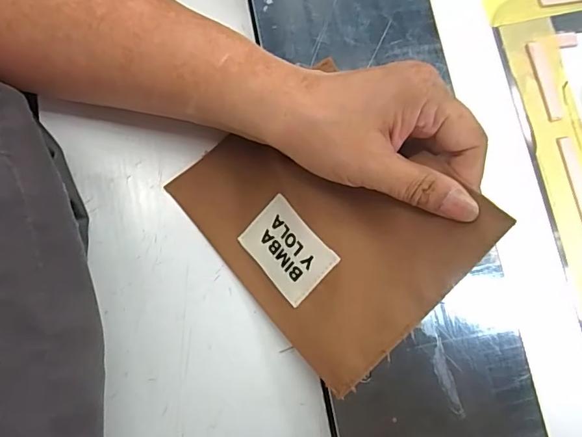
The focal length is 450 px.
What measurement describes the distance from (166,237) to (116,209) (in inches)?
1.44

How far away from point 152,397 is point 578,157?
12.20 inches

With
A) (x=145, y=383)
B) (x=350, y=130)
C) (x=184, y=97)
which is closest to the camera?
(x=350, y=130)

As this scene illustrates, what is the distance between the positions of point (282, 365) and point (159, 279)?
0.308 ft

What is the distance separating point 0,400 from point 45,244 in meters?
0.066

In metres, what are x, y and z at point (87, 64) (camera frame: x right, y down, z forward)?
(-0.112, -0.085, 0.246)

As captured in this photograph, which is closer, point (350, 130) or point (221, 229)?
point (350, 130)

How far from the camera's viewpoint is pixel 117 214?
0.939ft

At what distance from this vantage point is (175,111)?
0.260 meters

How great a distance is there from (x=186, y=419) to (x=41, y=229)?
148mm

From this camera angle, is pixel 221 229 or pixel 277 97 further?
pixel 221 229

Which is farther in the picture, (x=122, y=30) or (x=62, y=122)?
(x=62, y=122)

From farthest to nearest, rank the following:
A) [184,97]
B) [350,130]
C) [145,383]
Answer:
1. [145,383]
2. [184,97]
3. [350,130]

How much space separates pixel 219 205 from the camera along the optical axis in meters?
0.293

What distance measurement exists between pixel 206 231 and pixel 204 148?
55mm

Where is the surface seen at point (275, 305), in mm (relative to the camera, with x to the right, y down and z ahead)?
(-9, 54, 275)

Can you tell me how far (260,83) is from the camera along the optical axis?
0.229 m

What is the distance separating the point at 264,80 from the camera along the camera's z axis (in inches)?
9.04

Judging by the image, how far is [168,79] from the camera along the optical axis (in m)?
0.238

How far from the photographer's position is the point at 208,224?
291 mm

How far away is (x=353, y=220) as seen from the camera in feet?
0.852

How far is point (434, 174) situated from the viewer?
228 mm

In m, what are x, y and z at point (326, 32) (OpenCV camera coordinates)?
(0.024, -0.125, 0.302)
